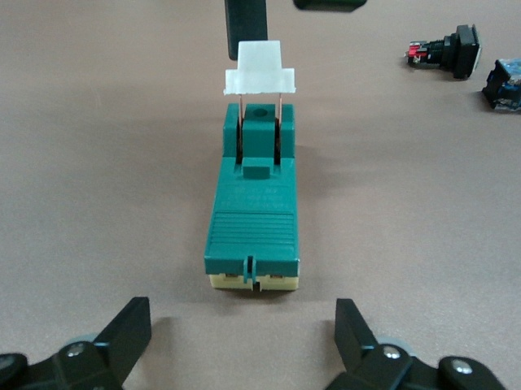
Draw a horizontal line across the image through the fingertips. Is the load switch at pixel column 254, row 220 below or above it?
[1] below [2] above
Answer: [2]
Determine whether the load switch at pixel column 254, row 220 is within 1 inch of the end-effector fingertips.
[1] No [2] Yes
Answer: [1]
